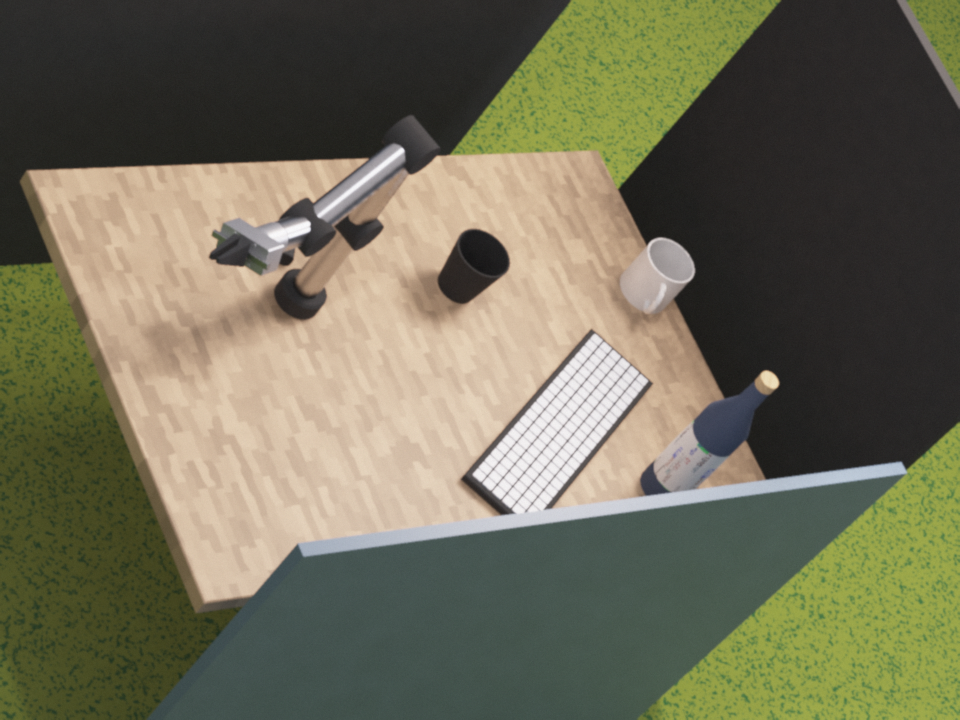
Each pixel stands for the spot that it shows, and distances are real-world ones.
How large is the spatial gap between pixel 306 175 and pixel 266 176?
73 mm

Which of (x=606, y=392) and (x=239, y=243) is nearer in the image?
(x=239, y=243)

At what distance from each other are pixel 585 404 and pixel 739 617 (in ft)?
1.513

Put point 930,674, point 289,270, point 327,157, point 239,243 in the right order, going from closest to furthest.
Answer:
point 239,243 < point 289,270 < point 327,157 < point 930,674

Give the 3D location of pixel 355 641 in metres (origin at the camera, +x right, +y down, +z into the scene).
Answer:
(-0.171, 0.388, 3.984)

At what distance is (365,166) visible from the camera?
3.959 meters

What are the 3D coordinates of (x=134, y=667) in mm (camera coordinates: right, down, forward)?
(-538, 479, 4504)

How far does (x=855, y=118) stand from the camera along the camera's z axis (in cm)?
453.1

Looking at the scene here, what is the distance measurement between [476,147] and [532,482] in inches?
57.98

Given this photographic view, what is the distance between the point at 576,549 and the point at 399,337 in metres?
0.491

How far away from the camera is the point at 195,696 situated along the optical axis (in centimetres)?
391.6

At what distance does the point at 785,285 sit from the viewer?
4680mm

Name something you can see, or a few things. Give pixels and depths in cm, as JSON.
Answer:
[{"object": "mug", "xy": [657, 275], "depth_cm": 457.3}, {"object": "keyboard", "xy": [558, 429], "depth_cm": 435.4}]

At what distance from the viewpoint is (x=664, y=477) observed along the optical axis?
435.5 centimetres

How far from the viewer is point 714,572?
14.289 feet

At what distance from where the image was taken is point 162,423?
399.7 centimetres

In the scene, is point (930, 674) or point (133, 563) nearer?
point (133, 563)

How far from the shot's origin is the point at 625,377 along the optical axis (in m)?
4.495
